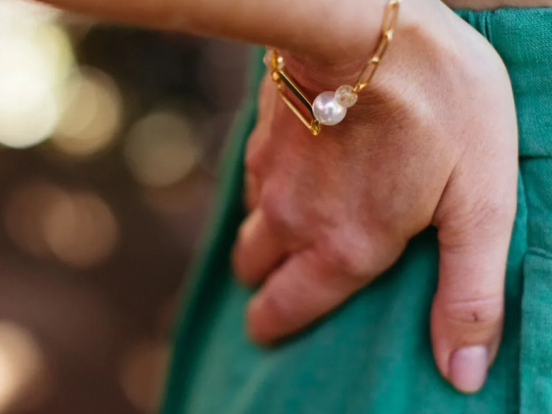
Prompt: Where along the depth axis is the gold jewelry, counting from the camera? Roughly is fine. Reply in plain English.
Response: It's about 33 centimetres away.

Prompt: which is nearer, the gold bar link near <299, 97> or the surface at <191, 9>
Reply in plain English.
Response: That's the surface at <191, 9>.

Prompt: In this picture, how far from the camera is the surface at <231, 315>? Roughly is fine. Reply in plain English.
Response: About 45 centimetres from the camera.

